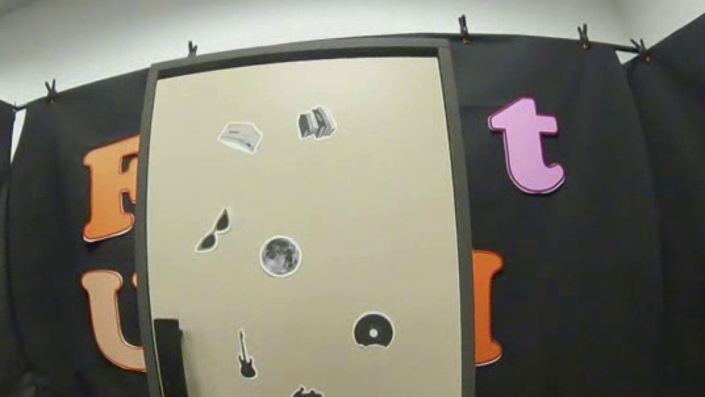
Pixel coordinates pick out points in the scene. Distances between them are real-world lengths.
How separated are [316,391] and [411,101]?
0.378 meters

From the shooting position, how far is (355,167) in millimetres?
460

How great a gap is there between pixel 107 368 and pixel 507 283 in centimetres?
104.4

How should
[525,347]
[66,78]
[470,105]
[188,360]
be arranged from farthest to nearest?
1. [66,78]
2. [470,105]
3. [525,347]
4. [188,360]

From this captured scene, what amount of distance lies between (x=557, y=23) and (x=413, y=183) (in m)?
1.322

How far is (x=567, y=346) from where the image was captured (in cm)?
88.3

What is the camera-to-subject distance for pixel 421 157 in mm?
459

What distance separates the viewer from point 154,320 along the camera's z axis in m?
0.409

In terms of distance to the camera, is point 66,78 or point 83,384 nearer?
point 83,384

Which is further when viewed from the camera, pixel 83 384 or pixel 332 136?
pixel 83 384

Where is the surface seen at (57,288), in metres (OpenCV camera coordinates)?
(-0.831, 0.249, 0.979)

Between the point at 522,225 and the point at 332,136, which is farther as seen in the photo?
the point at 522,225

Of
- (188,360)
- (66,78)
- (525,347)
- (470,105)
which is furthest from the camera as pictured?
(66,78)

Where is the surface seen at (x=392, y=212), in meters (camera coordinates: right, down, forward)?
(0.042, 0.016, 0.447)

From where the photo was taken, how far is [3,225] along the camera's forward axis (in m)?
1.003

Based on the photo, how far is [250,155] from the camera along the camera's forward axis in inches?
18.41

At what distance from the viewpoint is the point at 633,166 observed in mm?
964

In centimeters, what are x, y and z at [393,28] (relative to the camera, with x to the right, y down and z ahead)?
(13.0, -64.6, 131.0)

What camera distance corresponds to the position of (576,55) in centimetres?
108.5

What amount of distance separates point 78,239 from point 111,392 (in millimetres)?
482

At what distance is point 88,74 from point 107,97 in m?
0.220

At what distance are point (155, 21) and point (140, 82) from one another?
381mm

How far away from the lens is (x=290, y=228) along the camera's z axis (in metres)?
0.448
